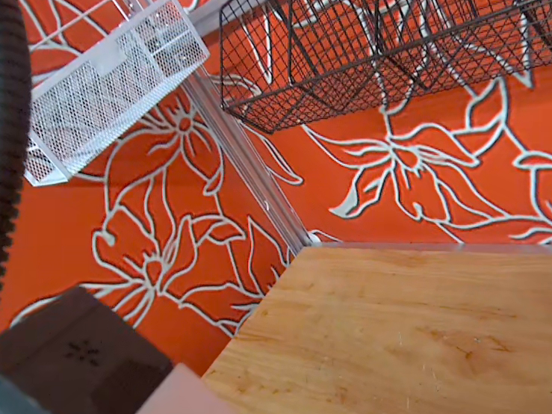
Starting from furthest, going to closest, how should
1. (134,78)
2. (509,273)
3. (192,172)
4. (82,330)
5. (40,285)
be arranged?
(192,172) → (40,285) → (134,78) → (509,273) → (82,330)

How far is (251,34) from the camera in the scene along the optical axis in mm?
726

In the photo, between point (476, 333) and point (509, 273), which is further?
point (509, 273)

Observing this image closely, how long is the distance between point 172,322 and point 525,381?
55.5cm

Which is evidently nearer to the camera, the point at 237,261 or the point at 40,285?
the point at 40,285

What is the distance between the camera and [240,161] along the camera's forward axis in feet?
2.996

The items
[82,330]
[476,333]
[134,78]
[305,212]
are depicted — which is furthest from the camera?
[305,212]

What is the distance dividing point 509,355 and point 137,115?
510mm

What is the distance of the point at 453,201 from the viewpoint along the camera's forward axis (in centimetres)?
67.3

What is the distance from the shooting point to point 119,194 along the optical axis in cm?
79.2

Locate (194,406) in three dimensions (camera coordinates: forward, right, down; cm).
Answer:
(9.6, -1.6, 3.7)

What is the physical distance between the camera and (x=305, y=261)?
0.893 m

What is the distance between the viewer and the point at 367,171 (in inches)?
29.65

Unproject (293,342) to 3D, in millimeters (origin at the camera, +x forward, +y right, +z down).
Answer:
(726, 29, 190)

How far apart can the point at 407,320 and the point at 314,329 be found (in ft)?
0.508

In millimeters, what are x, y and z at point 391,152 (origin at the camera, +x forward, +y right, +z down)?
(700, 164, -68)

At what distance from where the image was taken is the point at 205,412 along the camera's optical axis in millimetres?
97

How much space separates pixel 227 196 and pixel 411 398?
495 mm

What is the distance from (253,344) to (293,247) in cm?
23.5

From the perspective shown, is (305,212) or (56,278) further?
(305,212)

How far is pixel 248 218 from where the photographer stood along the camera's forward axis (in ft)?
3.041

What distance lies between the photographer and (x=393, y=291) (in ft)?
2.257

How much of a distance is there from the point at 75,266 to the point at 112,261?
51 mm
